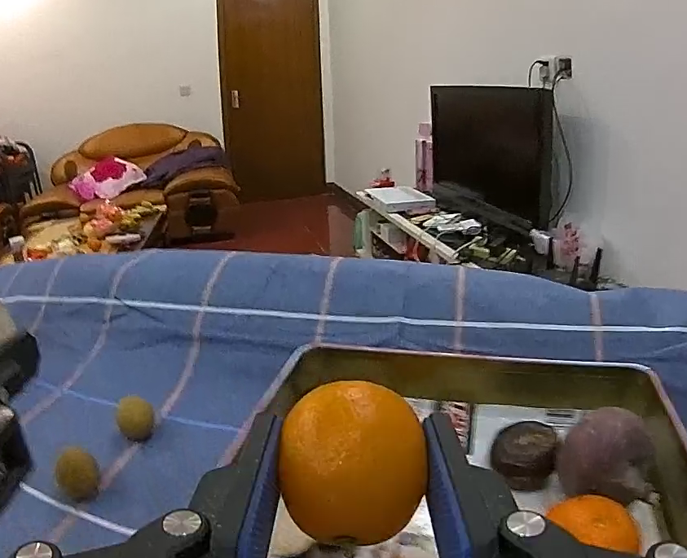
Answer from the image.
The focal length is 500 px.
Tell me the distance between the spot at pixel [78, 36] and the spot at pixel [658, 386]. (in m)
4.58m
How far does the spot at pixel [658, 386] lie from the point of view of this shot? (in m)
0.22m
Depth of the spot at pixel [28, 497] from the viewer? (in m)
0.22m
